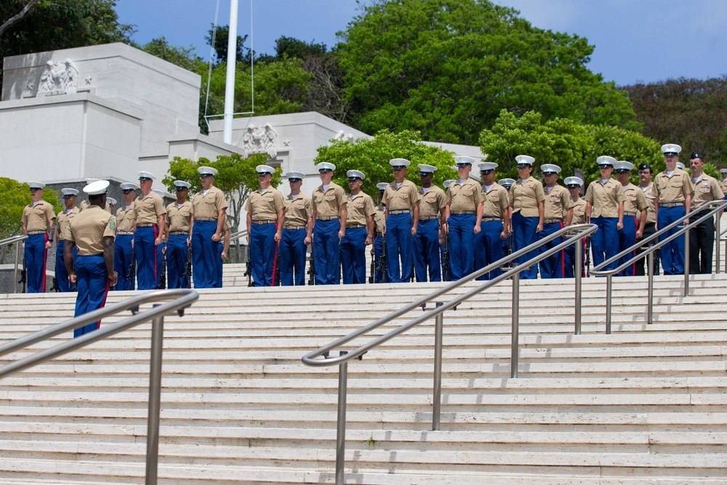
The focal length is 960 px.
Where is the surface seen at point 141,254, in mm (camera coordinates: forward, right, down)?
(13680, -3168, 166)

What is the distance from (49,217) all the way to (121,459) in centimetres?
901

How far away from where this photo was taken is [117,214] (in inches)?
590

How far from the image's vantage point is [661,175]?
40.3 ft

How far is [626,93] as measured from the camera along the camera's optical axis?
49.0 metres

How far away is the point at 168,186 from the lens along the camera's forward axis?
80.0 ft

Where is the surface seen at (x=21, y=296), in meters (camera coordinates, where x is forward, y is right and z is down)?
(12.54, -4.47, 0.70)

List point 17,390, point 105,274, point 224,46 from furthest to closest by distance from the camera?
point 224,46 → point 105,274 → point 17,390

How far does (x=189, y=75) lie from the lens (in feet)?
109

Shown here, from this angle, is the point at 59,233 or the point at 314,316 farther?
the point at 59,233

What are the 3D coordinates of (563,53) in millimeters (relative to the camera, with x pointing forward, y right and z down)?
(46500, 9677, -9166)

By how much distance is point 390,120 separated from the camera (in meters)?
44.7

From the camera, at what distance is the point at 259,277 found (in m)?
13.0

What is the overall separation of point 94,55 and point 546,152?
1536cm

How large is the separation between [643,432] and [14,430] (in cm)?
440

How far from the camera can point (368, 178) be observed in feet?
92.7

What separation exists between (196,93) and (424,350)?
90.0ft

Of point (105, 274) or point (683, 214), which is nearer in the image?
point (105, 274)

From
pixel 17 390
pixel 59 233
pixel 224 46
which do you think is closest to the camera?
pixel 17 390

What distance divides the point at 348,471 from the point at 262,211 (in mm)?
7466

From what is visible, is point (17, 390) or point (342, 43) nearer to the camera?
point (17, 390)

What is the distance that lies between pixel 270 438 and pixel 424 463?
110 centimetres

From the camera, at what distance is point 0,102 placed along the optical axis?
91.0ft
